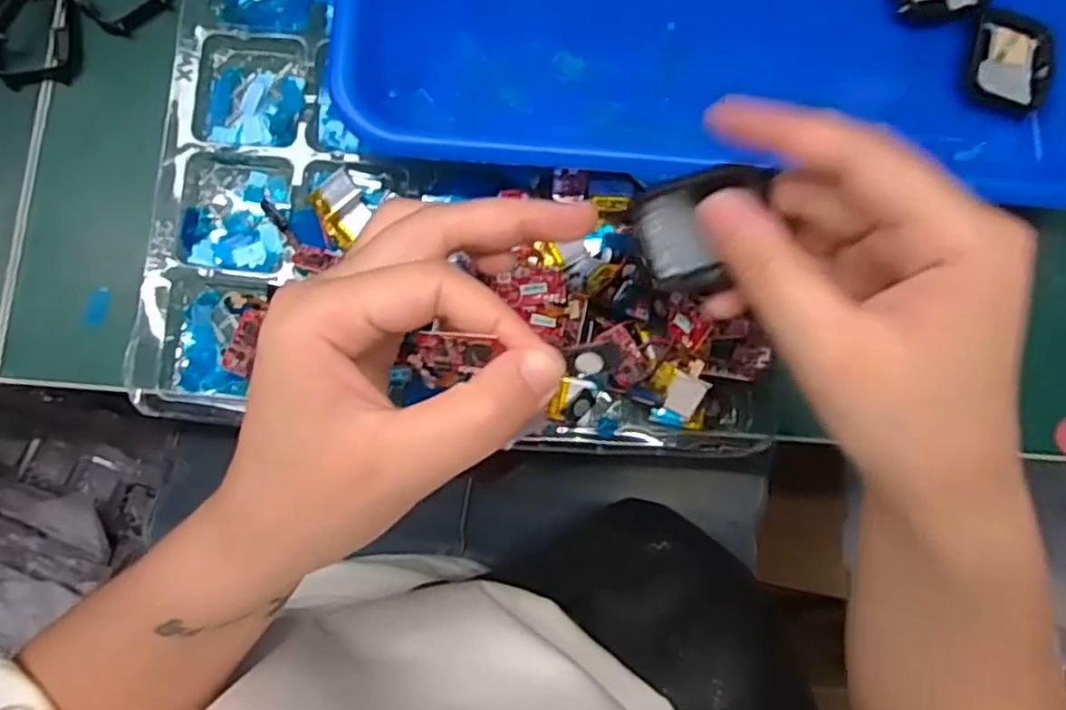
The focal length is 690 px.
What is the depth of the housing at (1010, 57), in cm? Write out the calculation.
Edge pixels: (1009, 12), (1009, 114)
True size ≈ 4.5 cm
Apparent size = 114 - 12 = 102 px
Distance from the camera = focal length · true size / apparent size = 690 · 4.5 / 102 = 30.4 cm
